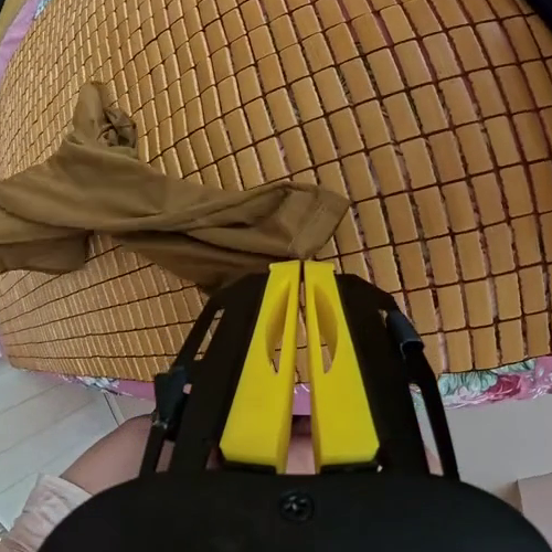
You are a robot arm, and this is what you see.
[request] Find the distance between point 95,28 and the camera.
(1) 28.7 in (2) 19.9 in (3) 13.7 in
[reply] 3
[request] How far is point 137,298 located from point 95,28?
(1) 9.5 in (2) 17.2 in (3) 56.4 in (4) 31.1 in
[reply] 2
[request] In this picture, how far from the camera is point 60,404?
(1) 96.6 in (2) 49.6 in
[reply] 2
[request] From where the camera stands, is point 191,105 or point 518,322 closer?
(1) point 518,322 (2) point 191,105
[reply] 1
[request] Which is nearest the camera out of point 137,298 and point 218,190?
(1) point 137,298 (2) point 218,190
[reply] 2
[request] what is distance of point 119,315 to the camera
(1) 32.0 in (2) 17.0 in
[reply] 2
[request] Please determine how far apart point 119,315 and point 218,190 are.
(1) 10.4 in (2) 2.7 in (3) 4.2 in (4) 6.6 in
[reply] 1
